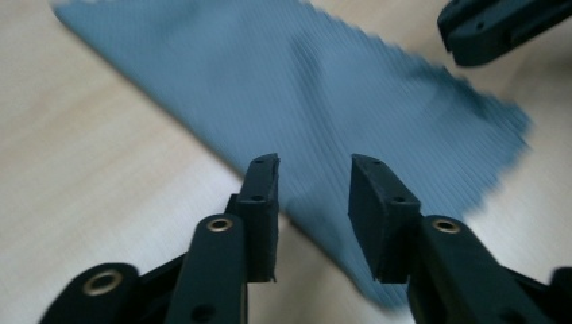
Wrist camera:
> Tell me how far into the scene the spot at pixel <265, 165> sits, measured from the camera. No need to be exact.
4 in.
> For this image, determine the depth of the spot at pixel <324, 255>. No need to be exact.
4 in.
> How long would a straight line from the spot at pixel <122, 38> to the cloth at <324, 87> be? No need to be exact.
5 in.
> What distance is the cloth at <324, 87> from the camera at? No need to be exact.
6 in.
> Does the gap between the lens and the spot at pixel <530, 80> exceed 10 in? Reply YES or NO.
NO.
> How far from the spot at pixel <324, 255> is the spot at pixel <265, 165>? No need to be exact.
2 in.
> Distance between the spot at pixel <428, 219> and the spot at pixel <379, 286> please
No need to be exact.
2 in.
